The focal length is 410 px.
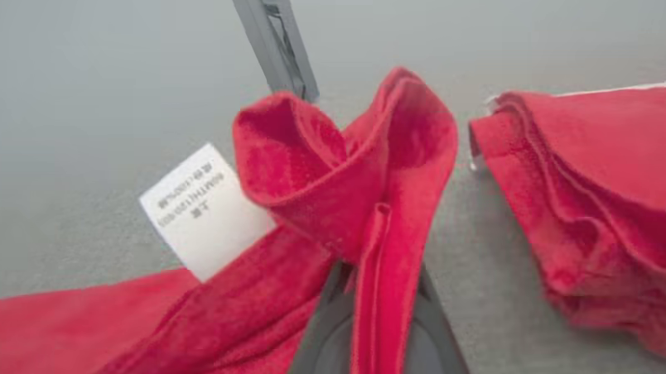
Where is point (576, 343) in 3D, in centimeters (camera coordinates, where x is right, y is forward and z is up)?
(8.1, 12.7, -5.2)

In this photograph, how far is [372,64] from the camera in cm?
63.4

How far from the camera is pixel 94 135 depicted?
2.281 ft

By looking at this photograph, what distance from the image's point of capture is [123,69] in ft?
2.09

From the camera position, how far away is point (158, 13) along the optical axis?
1.961 ft

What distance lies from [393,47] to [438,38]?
0.07 meters

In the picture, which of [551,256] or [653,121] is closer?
[551,256]

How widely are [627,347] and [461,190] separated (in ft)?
0.32

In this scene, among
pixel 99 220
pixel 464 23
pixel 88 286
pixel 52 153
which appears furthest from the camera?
pixel 52 153

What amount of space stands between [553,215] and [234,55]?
1.908 feet

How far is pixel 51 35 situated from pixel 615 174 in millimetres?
727

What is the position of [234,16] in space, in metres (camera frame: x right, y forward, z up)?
(-0.137, 0.599, 0.241)

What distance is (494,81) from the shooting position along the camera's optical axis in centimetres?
26.8

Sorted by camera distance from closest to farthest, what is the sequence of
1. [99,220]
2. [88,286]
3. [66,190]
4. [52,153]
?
[88,286] < [99,220] < [66,190] < [52,153]

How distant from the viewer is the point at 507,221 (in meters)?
0.17

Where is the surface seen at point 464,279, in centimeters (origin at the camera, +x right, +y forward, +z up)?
(5.2, 15.6, -3.6)

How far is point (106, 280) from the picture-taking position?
223 mm

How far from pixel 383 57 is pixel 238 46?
0.703ft

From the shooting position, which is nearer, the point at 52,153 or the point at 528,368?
the point at 528,368

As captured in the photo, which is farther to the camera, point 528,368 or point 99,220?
point 99,220

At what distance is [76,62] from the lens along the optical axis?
2.080 ft

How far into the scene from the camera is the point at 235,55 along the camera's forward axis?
24.65 inches

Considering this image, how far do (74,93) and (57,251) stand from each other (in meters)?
0.48
